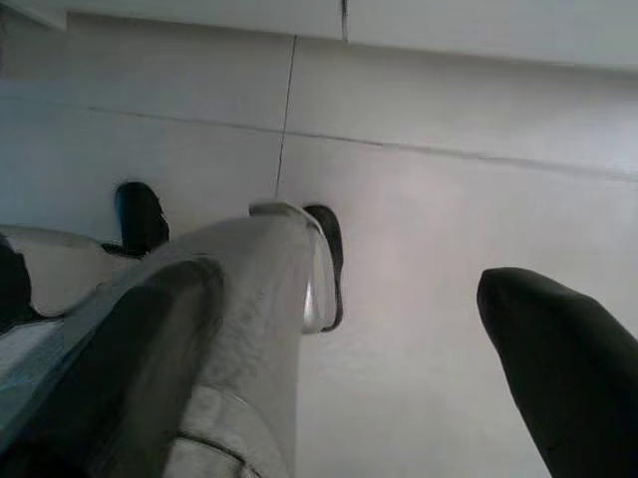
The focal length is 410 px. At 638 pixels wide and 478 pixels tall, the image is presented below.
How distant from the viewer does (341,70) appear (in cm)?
57.4

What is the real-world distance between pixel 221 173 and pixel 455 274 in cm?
38.9

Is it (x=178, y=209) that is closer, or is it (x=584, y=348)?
(x=584, y=348)

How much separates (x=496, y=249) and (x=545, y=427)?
57.2 centimetres

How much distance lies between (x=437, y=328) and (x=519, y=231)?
0.19 m

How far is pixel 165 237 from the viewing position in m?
0.63

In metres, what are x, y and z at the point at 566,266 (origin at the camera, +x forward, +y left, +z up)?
(0.605, -0.372, -0.048)

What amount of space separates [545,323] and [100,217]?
2.234ft

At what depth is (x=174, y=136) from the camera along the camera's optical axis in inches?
23.81

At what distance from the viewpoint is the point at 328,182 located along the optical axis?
0.61 m

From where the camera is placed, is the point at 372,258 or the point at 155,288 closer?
the point at 155,288

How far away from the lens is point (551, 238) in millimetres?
598

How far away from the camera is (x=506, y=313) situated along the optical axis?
3.53 inches

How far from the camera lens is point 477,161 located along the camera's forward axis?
1.918 feet

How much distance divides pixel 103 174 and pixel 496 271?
2.135ft

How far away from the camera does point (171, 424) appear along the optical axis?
0.07 meters

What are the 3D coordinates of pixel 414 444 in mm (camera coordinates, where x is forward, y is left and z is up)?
(686, -162, -359)

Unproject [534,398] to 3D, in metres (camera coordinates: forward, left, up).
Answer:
(0.080, -0.043, -0.033)

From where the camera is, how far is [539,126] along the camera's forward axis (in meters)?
0.57

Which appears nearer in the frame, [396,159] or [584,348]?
[584,348]

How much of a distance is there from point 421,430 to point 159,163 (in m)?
0.61
